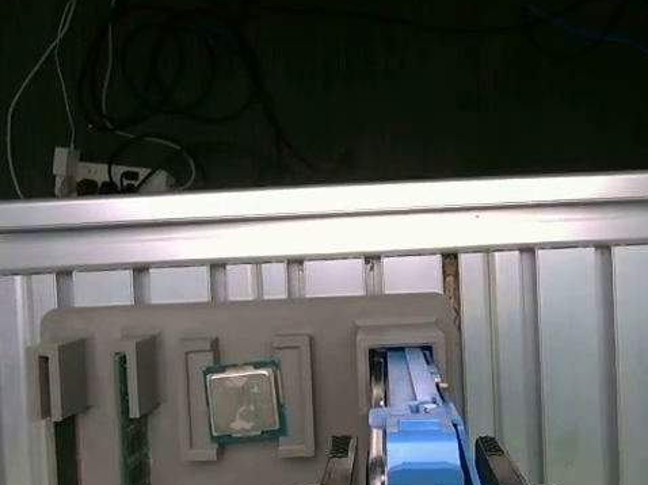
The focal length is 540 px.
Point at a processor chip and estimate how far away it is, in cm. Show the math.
Pixel: (243, 403)
Opposite edges: (206, 406), (281, 397)
Size in pixels = √((281 − 206)² + (406 − 397)²) = 76 px
True size ≈ 3.7 cm
Distance = focal length × true size / size in pixels = 540 × 3.7 / 76 = 26.3 cm
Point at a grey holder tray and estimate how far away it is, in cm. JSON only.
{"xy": [323, 317], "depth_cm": 26.8}
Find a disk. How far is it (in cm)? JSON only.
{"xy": [423, 472], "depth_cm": 11.8}
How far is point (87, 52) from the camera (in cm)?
110.7
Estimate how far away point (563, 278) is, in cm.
27.8
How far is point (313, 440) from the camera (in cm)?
26.1
